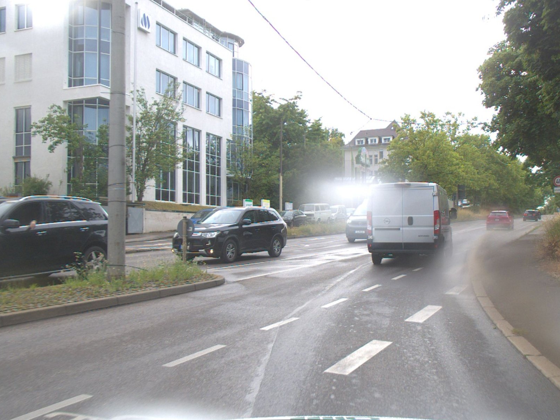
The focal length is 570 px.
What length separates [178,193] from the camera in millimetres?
44742

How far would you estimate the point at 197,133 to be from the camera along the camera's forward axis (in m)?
47.8

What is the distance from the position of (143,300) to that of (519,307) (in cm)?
616

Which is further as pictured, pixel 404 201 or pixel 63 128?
pixel 63 128

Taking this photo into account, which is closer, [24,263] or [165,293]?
[165,293]

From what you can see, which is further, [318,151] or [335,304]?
[318,151]

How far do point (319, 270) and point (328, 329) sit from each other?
6.93m

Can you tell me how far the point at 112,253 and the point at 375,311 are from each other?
16.4 feet

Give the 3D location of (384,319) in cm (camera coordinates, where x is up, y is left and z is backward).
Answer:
(-152, -153, -819)

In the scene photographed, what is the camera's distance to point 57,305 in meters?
8.42

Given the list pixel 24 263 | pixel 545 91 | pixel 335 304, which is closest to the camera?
pixel 335 304

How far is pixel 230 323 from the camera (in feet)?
25.7

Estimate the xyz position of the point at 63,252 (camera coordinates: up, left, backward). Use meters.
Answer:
(-0.83, 4.42, -11.77)

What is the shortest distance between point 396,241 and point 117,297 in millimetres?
7983

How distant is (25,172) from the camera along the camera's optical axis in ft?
129

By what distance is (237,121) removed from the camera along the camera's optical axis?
5522 cm

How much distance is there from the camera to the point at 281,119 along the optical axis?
209 feet

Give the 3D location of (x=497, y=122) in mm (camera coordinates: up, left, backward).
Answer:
(3986, -10432, -26634)

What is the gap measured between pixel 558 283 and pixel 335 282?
14.5 ft

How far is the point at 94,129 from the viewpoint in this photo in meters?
39.0

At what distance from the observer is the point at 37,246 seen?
1136 centimetres

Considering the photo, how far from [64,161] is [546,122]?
29448 millimetres

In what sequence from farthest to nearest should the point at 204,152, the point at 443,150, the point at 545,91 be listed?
the point at 443,150 → the point at 204,152 → the point at 545,91
